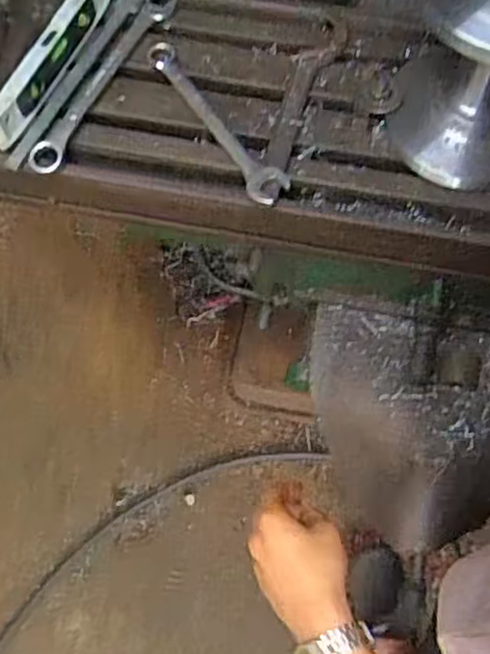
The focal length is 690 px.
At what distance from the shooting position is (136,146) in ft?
2.232

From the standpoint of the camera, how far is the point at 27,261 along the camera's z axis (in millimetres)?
1624

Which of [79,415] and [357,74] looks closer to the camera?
[357,74]

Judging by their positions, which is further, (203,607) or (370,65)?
(203,607)

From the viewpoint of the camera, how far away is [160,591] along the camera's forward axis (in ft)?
4.559

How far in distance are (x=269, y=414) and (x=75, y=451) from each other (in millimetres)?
424

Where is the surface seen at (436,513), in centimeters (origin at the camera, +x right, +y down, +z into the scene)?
(20.4, 19.9, 73.0)

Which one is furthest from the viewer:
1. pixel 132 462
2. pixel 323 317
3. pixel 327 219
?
pixel 132 462

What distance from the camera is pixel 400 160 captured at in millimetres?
664

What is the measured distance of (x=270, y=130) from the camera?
2.233 ft

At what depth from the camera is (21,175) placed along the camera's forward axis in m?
0.665

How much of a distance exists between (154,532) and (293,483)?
0.306 metres

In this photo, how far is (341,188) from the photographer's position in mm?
652

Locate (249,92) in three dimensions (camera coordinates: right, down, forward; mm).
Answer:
(5, -239, 709)

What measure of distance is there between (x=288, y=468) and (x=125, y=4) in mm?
1013

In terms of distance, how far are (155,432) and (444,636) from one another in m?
1.021

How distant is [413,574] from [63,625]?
2.940 feet

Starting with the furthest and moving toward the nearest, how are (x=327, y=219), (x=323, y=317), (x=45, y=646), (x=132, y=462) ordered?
(x=132, y=462) > (x=45, y=646) > (x=323, y=317) > (x=327, y=219)

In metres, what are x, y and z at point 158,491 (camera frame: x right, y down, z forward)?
(-0.185, 0.351, 1.484)

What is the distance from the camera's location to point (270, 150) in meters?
0.669

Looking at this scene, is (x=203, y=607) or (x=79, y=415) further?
(x=79, y=415)

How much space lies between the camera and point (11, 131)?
665 millimetres

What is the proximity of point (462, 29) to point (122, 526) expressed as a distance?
3.958ft
